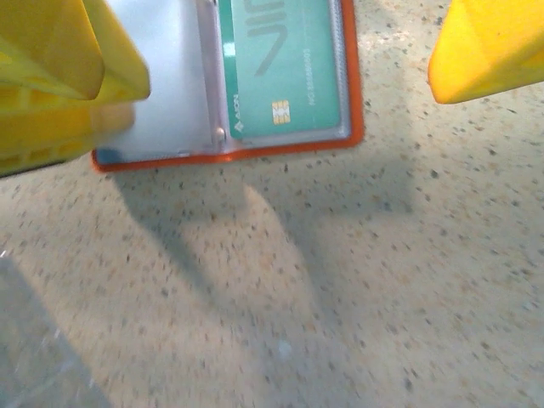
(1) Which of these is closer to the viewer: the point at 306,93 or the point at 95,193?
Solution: It's the point at 306,93.
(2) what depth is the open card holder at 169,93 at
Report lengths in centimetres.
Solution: About 17.3 centimetres from the camera.
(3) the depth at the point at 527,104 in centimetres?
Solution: Maybe 15.4 centimetres.
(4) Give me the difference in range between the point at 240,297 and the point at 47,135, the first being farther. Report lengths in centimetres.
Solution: Something like 5.0 centimetres.
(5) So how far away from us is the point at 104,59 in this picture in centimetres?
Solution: I'd estimate 10.0 centimetres.
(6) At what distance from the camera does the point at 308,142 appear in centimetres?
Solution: The point at 308,142 sits about 16.7 centimetres away.
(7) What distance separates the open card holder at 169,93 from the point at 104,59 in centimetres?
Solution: About 7.5 centimetres, straight-line.
